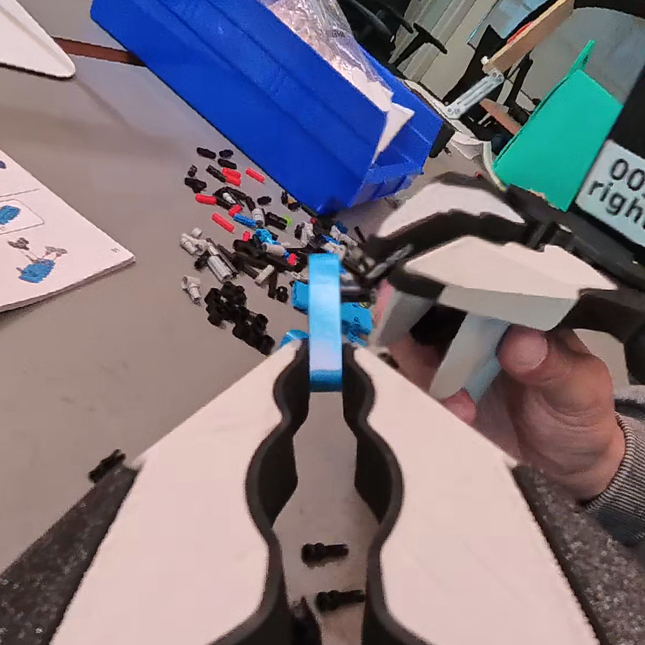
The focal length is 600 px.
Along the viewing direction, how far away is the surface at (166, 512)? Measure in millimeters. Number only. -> 83
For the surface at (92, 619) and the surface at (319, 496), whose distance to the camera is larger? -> surface at (319, 496)
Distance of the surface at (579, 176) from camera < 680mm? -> no
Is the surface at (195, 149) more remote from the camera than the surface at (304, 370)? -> yes
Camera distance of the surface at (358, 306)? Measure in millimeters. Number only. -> 423
